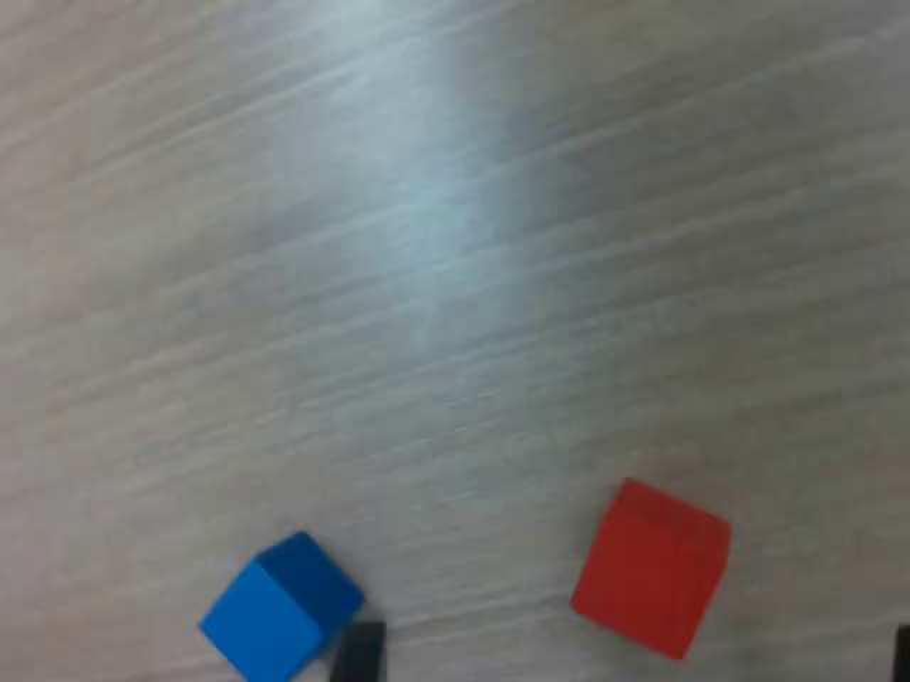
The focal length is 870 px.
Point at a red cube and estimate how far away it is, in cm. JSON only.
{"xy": [656, 564], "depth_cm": 18.0}
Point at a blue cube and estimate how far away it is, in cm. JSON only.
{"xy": [292, 603], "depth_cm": 20.9}
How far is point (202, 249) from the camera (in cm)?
23.8
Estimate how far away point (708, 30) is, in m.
0.192
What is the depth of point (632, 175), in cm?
19.9
